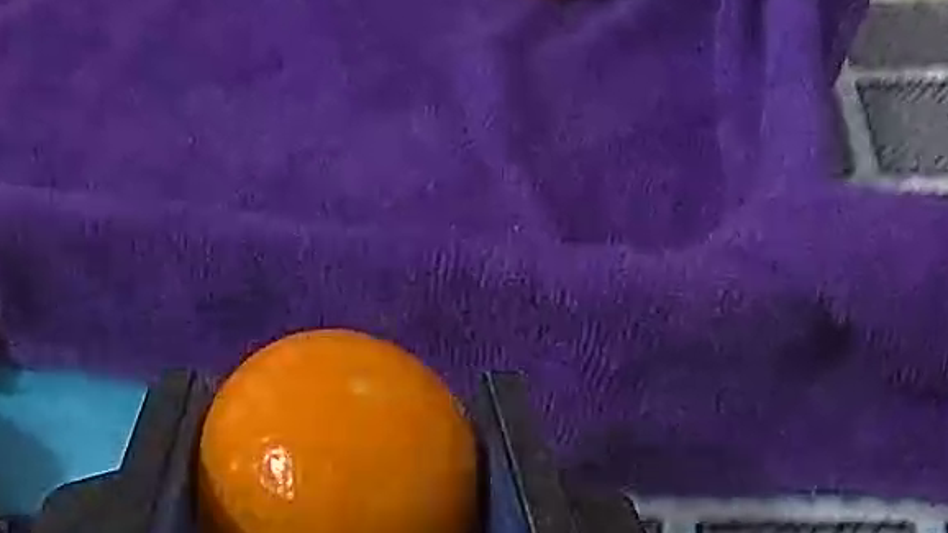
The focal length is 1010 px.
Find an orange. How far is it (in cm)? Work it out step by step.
Pixel: (340, 481)
Opposite edges: (199, 479), (476, 479)
Size in the image = 476 - 199 = 277 px
Actual size ≈ 2.8 cm
Depth = focal length × actual size / size in the image = 1010 × 2.8 / 277 = 10.2 cm
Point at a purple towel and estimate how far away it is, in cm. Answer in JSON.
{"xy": [195, 82], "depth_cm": 24.5}
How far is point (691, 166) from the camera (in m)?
0.197
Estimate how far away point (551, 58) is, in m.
0.232
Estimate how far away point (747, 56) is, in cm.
19.6
